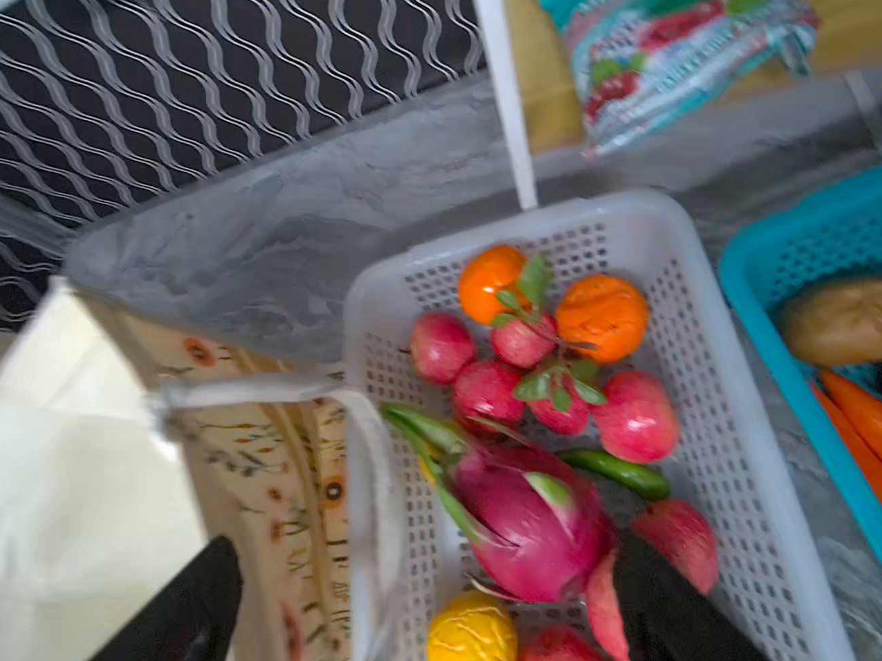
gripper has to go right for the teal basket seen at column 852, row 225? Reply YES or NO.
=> YES
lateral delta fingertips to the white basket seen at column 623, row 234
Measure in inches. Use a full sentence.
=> To be in line with the white basket seen at column 623, row 234, the fingertips should slide 5.9 in to the right.
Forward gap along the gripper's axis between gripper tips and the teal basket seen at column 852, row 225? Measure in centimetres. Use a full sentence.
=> Looking down the gripper's axis, the fingertips are behind the teal basket seen at column 852, row 225 by 21.6 cm.
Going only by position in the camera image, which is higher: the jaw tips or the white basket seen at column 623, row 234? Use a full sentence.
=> In the camera image, the white basket seen at column 623, row 234 appears higher than the jaw tips.
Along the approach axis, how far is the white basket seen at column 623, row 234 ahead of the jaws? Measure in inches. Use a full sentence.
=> Ignoring sideways offset, the white basket seen at column 623, row 234 is ahead of the fingertips along the tool axis by 10.4 in.
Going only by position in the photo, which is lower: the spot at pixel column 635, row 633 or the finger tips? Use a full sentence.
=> The spot at pixel column 635, row 633 is lower in the photo.
